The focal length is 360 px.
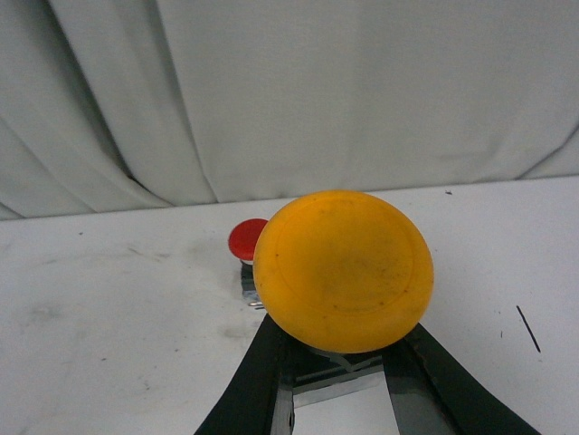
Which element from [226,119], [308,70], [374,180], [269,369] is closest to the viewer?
[269,369]

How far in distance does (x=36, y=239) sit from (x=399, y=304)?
0.436 metres

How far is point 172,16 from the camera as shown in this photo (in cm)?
22.3

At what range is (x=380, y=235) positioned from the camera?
7.5 cm

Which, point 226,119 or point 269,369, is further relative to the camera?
point 226,119

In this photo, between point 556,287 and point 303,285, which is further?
point 556,287

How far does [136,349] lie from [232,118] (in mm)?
204

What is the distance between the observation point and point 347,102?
0.289 meters

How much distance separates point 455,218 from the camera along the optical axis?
14.05 inches

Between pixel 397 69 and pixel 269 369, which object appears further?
pixel 397 69

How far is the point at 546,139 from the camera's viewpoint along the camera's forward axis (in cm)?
33.0

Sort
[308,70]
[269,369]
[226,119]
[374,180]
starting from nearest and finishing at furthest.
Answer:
[269,369] → [308,70] → [226,119] → [374,180]

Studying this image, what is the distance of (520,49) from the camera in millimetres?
257

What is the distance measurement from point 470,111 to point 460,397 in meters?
0.294

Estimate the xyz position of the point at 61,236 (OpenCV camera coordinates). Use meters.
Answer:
(-0.248, 0.015, 0.388)

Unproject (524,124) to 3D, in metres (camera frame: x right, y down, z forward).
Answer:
(0.206, -0.086, 0.314)

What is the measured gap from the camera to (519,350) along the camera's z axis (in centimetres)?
26.7

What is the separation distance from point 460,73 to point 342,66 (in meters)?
0.092

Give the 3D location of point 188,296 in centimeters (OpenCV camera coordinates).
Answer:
(-9.1, 6.7, 32.3)

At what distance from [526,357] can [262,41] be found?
0.969 feet

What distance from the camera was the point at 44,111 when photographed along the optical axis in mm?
273

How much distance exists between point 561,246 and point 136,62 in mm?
388

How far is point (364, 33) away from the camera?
24.4cm
